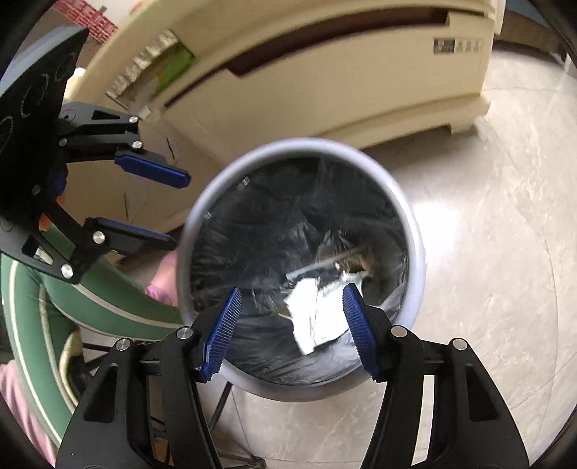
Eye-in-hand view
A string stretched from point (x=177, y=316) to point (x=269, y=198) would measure 260 millimeters.
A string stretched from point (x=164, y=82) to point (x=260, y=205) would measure 208 millimeters.
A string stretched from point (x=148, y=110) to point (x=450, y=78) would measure 467 millimeters.
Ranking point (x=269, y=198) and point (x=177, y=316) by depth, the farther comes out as point (x=177, y=316).
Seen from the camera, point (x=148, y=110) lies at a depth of 223 millimeters.
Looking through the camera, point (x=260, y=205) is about 261 millimeters away.
